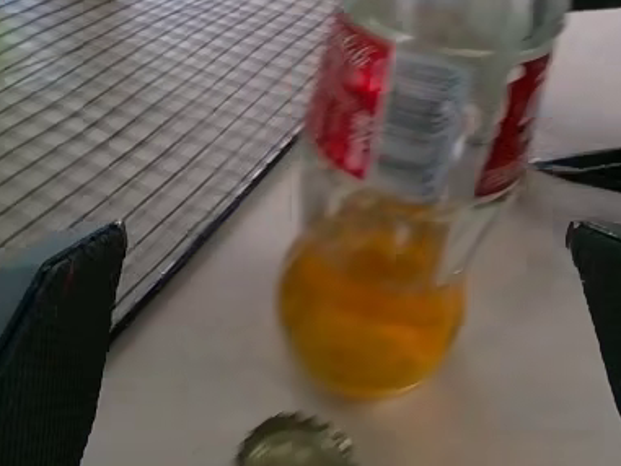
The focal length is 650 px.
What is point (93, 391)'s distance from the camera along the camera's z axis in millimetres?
86

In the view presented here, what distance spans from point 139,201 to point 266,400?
91mm

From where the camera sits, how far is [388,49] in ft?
0.445

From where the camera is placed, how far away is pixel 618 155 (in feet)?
0.902

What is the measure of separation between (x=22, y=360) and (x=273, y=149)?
0.209m

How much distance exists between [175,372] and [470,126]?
106 mm

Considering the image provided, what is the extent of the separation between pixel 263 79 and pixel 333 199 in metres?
0.162

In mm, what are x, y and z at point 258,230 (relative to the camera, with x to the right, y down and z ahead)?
(-19, -1, 232)

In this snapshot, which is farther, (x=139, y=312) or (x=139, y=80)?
(x=139, y=80)

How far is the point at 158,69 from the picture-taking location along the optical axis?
1.005 ft

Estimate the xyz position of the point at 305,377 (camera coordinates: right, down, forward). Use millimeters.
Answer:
(-2, 42, 190)

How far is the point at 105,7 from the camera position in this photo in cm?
35.0

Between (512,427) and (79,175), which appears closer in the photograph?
(512,427)

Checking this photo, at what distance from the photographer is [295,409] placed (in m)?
0.182

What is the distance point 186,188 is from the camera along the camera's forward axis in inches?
9.53

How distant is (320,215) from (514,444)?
83 mm

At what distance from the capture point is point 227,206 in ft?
0.782

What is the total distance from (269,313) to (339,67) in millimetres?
88

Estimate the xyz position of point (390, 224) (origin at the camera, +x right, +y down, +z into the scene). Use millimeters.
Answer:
(20, -2, 163)

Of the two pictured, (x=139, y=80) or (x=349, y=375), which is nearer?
(x=349, y=375)

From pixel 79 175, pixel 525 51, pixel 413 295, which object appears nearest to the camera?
pixel 525 51

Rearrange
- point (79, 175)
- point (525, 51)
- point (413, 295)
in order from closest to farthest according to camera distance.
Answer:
point (525, 51), point (413, 295), point (79, 175)

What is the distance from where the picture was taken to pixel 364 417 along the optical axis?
183 mm
